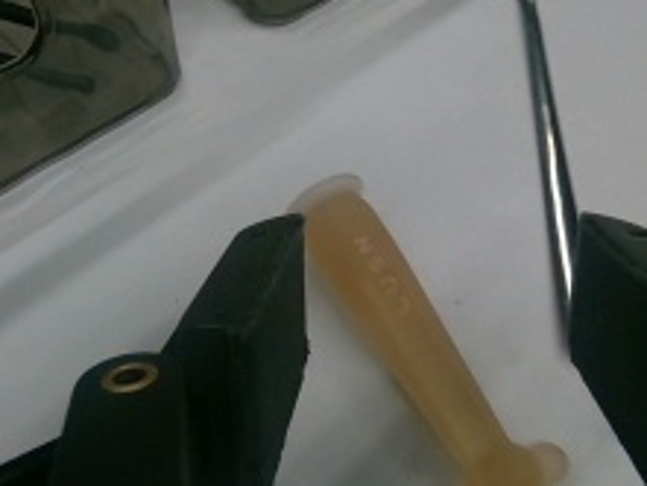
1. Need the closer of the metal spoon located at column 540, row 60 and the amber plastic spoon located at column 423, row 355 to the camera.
amber plastic spoon
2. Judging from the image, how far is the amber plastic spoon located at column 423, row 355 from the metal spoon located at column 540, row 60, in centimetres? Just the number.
11.6
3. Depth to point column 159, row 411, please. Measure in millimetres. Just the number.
65
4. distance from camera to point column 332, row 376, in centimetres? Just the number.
14.3
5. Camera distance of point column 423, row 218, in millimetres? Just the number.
166
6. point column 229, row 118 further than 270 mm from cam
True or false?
false
